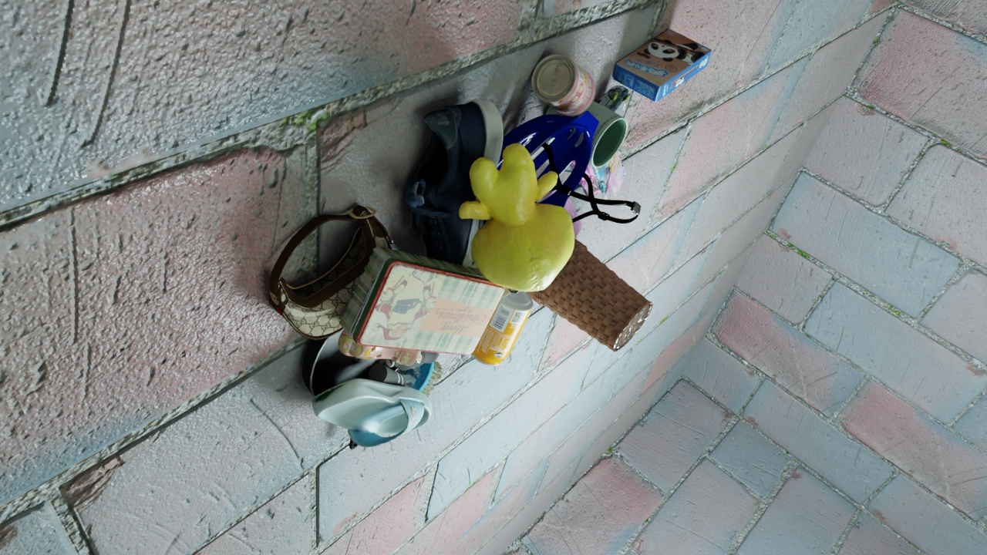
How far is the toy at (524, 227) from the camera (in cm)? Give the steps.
Edges: (518, 143), (519, 291)
Real size ≈ 18.2 cm
Apparent size = √((519 − 518)² + (291 − 143)²) = 148 px
Focal length ≈ 710 px
Depth = focal length × real size ÷ apparent size = 710 × 18.2 ÷ 148 = 87.3 cm
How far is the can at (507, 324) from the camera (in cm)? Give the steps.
Edges: (523, 292), (486, 364)
Real size ≈ 14.8 cm
Apparent size = √((523 − 486)² + (364 − 292)²) = 81 px
Depth = focal length × real size ÷ apparent size = 710 × 14.8 ÷ 81 = 129.7 cm
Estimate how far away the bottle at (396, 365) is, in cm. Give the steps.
Edges: (389, 366), (439, 354)
Real size ≈ 7.9 cm
Apparent size = √((439 − 389)² + (366 − 354)²) = 51 px
Depth = focal length × real size ÷ apparent size = 710 × 7.9 ÷ 51 = 110.0 cm
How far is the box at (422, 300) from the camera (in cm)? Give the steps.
Edges: (352, 291), (488, 322)
Real size ≈ 17.4 cm
Apparent size = √((488 − 352)² + (322 − 291)²) = 139 px
Depth = focal length × real size ÷ apparent size = 710 × 17.4 ÷ 139 = 88.9 cm
